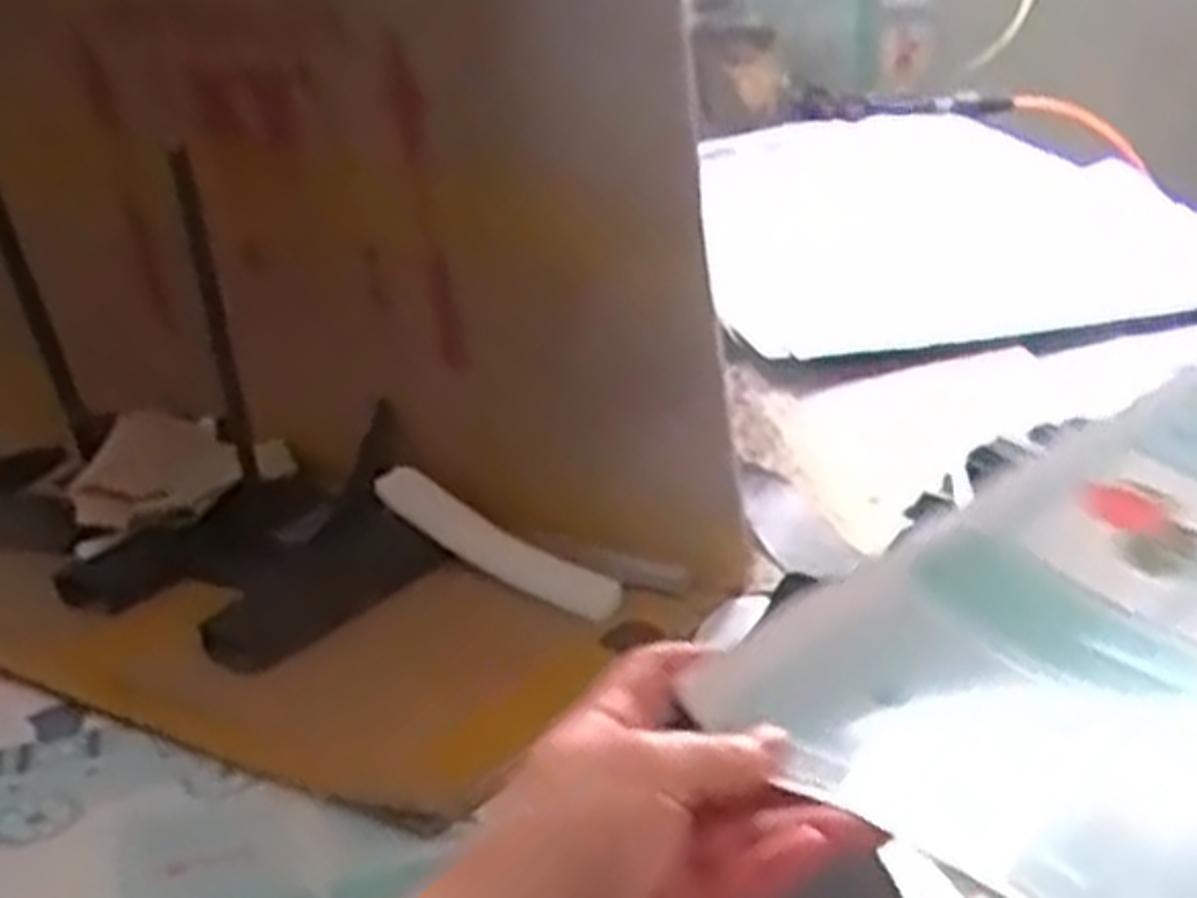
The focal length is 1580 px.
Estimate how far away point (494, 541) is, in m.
0.882
